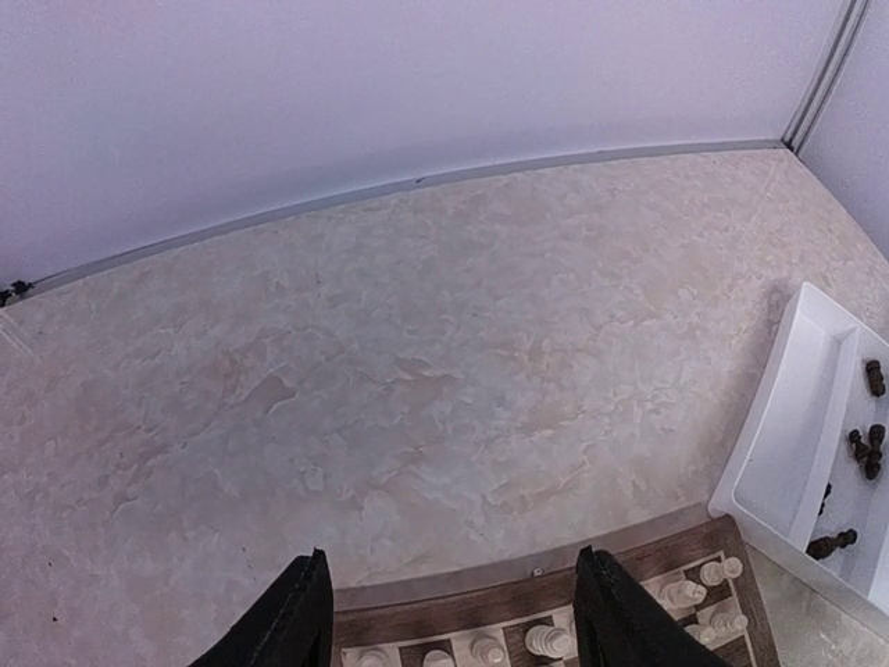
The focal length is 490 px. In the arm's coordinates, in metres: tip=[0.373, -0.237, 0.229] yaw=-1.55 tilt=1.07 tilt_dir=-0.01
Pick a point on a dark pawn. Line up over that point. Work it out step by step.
Dark pawn: at (820, 548)
Where the gripper would land: (435, 616)
Error right in the image ≈ 0.294 m
Error up in the image ≈ 0.009 m
Image right, in the arm's axes = (cos(yaw), sin(yaw)) = (cos(-1.55), sin(-1.55)) = (0.021, -1.000)
Image up, in the arm's axes = (-sin(yaw), cos(yaw)) = (1.000, 0.021)
Move = error right · image right + error up · image up = 0.294 · (0.021, -1.000) + 0.009 · (1.000, 0.021) = (0.015, -0.294) m
New position = tip + move = (0.373, -0.237) + (0.015, -0.294) = (0.388, -0.531) m
Distance to move = √(0.015² + (-0.294)²) = 0.294 m
Lined up to begin with (within 0.02 m)? 0.294 ≥ 0.02, so no
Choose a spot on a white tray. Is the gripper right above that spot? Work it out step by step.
White tray: at (813, 395)
Where the gripper would land: (435, 616)
Error right in the image ≈ 0.349 m
Error up in the image ≈ 0.148 m
Image right, in the arm's axes = (cos(yaw), sin(yaw)) = (cos(-1.55), sin(-1.55)) = (0.021, -1.000)
Image up, in the arm's axes = (-sin(yaw), cos(yaw)) = (1.000, 0.021)
Move = error right · image right + error up · image up = 0.349 · (0.021, -1.000) + 0.148 · (1.000, 0.021) = (0.155, -0.346) m
New position = tip + move = (0.373, -0.237) + (0.155, -0.346) = (0.528, -0.583) m
Distance to move = √(0.155² + (-0.346)²) = 0.379 m
Lined up (within 0.02 m)? 0.379 ≥ 0.02, so no
